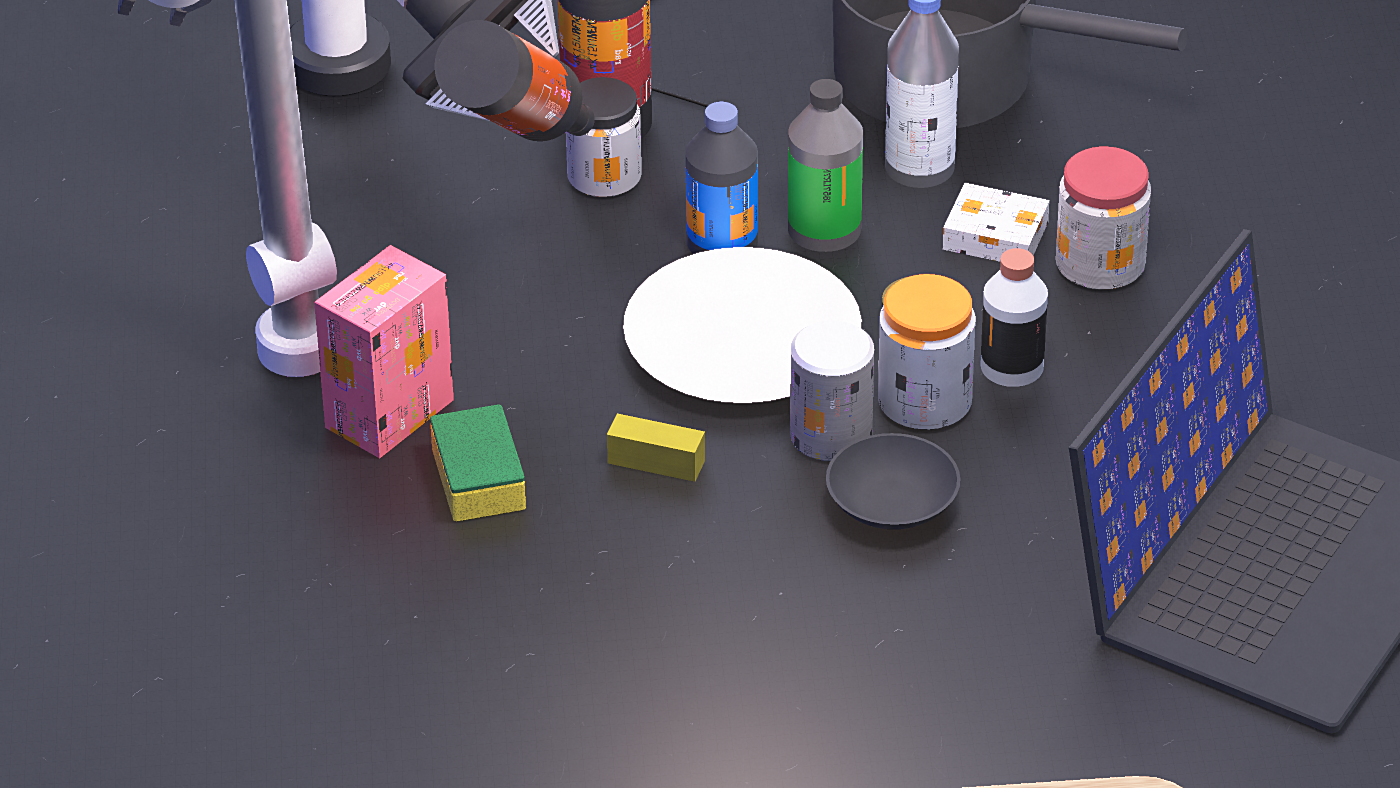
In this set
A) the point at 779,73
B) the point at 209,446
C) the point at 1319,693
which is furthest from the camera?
the point at 779,73

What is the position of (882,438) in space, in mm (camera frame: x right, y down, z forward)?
(163, 40, 3995)

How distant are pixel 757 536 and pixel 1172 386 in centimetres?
39.0

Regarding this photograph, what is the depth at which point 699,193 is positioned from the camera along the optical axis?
164.31 inches

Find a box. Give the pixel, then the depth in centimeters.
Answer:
(384,350), 395.3 centimeters

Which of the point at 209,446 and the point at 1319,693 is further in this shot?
the point at 209,446

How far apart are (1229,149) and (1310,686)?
74.1 cm

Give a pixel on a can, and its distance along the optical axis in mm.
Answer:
[830, 388], 3950 mm

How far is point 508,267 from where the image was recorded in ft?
13.844

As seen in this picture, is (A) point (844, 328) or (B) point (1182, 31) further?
(B) point (1182, 31)

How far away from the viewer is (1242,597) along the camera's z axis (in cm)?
386.0

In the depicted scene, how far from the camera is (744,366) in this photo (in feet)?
13.468

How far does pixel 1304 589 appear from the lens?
3.867 m

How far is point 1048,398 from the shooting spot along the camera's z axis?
407.4 centimetres

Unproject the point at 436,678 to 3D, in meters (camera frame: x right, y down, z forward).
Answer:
(-0.224, 0.242, 3.814)

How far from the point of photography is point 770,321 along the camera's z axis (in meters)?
4.152

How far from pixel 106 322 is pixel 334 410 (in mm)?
275

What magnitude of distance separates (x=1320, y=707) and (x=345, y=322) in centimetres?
91.1

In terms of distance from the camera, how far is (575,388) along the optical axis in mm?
4091
